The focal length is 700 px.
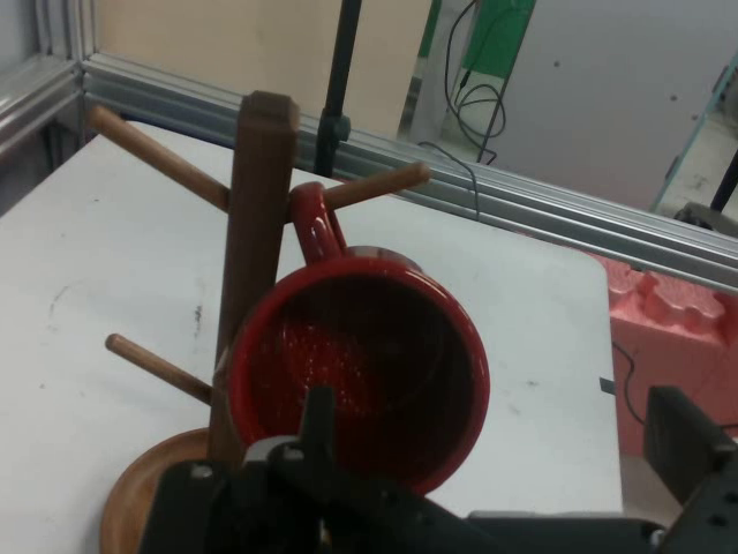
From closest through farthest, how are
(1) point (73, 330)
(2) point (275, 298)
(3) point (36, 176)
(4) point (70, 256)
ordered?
(2) point (275, 298), (1) point (73, 330), (4) point (70, 256), (3) point (36, 176)

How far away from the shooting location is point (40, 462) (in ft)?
1.58

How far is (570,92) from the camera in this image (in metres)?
1.09

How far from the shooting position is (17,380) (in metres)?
0.53

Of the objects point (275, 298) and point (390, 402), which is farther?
point (390, 402)

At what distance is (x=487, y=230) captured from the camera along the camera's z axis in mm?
802

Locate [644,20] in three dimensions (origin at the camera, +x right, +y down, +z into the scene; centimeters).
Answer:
(39.2, -36.7, 100.8)

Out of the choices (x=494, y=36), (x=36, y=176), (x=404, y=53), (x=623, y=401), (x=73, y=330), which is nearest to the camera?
(x=73, y=330)

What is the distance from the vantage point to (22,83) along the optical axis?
92.8cm

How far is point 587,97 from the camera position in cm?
108.8

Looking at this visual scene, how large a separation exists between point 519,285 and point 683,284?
0.55 meters

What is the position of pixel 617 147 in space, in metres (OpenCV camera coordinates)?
(0.395, -0.207, 1.121)

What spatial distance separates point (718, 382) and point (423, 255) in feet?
2.33

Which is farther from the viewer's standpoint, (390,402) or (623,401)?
(623,401)

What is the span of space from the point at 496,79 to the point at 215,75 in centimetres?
192.9

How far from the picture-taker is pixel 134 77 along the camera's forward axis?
0.99m

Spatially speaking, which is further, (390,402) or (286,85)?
(286,85)

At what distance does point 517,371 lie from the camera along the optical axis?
637 millimetres

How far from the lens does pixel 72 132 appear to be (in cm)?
106.0

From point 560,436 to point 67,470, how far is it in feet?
1.25

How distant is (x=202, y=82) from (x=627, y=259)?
664 mm

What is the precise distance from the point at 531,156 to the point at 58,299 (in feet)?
2.63

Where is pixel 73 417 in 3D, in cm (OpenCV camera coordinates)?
(-21.6, 10.3, 51.2)
